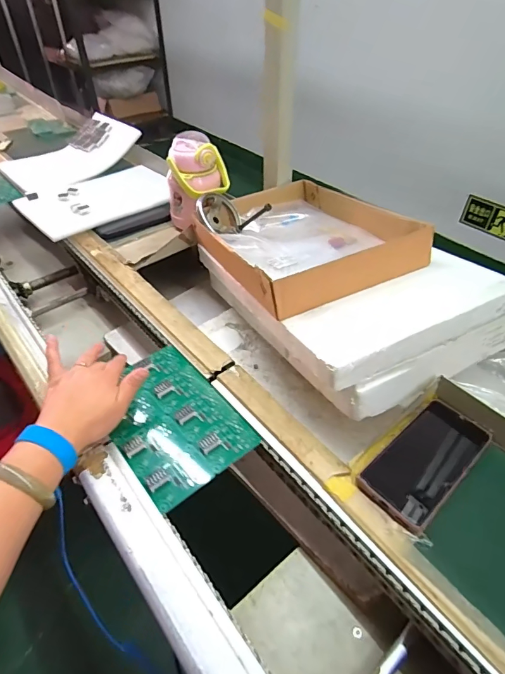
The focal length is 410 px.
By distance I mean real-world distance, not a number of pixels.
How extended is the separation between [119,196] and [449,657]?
125.1 cm

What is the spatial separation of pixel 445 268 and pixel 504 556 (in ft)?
1.164

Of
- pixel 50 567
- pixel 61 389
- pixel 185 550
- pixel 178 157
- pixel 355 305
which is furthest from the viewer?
pixel 50 567

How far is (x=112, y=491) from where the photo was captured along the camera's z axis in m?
0.431

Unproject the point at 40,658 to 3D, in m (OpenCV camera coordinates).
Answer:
(-0.496, 0.751, 0.956)

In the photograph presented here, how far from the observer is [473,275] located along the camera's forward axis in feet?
1.808

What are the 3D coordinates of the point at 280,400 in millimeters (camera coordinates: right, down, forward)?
(41, 92, 594)

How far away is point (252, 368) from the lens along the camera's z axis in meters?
0.640

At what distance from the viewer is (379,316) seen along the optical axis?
0.502 meters

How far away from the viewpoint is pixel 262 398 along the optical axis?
51.9 centimetres

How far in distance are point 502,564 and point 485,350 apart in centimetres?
26.4

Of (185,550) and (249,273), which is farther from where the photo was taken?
(249,273)

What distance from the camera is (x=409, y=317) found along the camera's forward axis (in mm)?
492

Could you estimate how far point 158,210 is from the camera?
86.2 centimetres

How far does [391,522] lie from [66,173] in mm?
1030

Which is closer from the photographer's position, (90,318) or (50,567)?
(90,318)

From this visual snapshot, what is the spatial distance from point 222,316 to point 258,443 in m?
0.298

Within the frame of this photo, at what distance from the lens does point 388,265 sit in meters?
0.560

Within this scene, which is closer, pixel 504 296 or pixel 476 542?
pixel 476 542

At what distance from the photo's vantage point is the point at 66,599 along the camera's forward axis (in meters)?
1.017

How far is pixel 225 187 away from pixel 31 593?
1.060 metres

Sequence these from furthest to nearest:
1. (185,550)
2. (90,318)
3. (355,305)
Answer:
(90,318), (355,305), (185,550)

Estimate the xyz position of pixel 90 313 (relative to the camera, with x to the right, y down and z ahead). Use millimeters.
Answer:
(-330, -47, 831)
